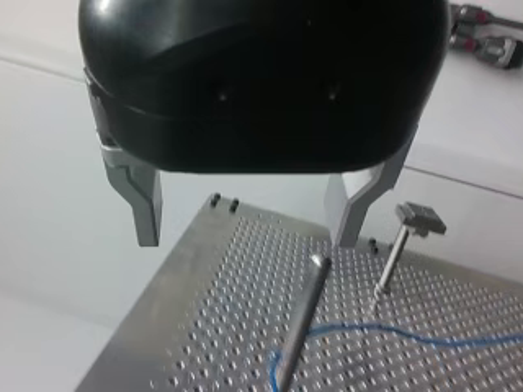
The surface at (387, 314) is 0 cm above the table.
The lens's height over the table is 28 cm.
